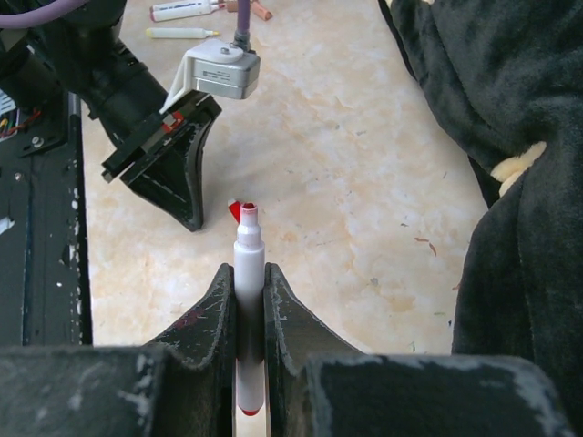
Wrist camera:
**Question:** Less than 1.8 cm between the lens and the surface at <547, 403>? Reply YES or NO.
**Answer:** NO

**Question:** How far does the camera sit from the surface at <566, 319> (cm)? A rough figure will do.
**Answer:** 19 cm

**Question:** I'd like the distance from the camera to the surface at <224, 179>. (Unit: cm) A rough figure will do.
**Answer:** 41 cm

